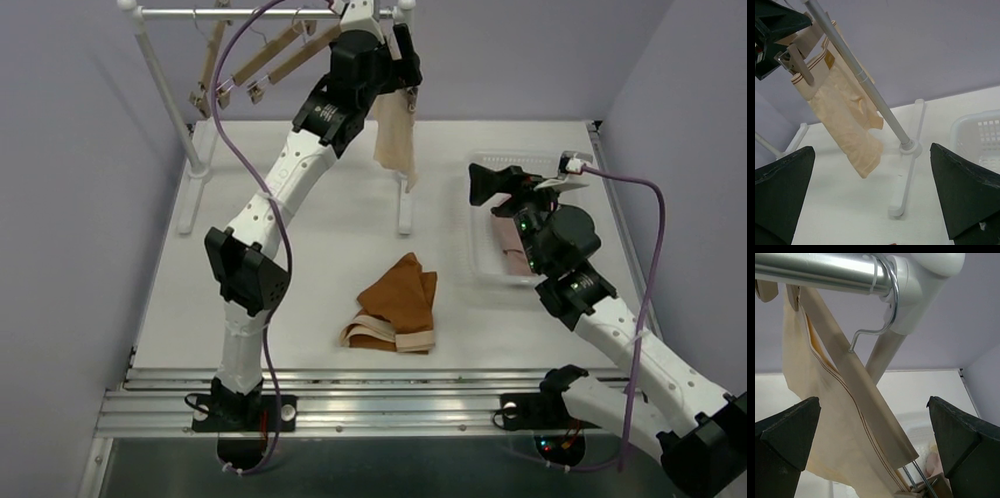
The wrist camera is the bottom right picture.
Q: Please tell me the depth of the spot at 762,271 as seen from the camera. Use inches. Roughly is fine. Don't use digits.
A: three inches
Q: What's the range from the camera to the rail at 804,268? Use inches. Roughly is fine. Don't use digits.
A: three inches
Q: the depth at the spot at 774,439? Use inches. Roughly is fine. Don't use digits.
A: four inches
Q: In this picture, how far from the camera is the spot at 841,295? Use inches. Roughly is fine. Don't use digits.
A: fourteen inches
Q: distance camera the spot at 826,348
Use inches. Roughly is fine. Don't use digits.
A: seven inches
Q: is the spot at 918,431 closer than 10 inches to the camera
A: nope
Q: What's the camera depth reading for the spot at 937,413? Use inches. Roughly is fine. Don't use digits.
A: five inches
